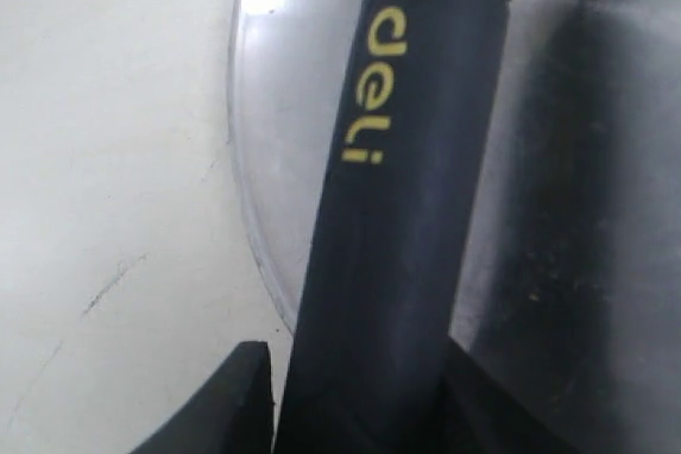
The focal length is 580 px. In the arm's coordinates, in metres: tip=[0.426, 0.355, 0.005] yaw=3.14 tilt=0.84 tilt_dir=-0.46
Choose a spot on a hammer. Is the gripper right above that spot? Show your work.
Hammer: pixel (380, 256)
Where the gripper would land: (421, 364)
Offset right in the image: about 0.023 m, ignoring height (the point only appears left of the landing spot because of the viewpoint)
Offset up in the image: about 0.029 m
Image right, in the arm's axes = (cos(yaw), sin(yaw)) = (cos(3.14), sin(3.14)) = (-1.000, 0.002)
Image up, in the arm's axes = (-sin(yaw), cos(yaw)) = (-0.002, -1.000)
Move = offset right * image right + offset up * image up = 0.023 * (-1.000, 0.002) + 0.029 * (-0.002, -1.000) = (-0.023, -0.029) m
Target = tip + move = (0.426, 0.355) + (-0.023, -0.029) = (0.403, 0.326) m
Length of the move = sqrt((-0.023)^2 + (-0.029)^2) = 0.037 m
Lined up (within 0.02 m)? 0.037 >= 0.02, so no
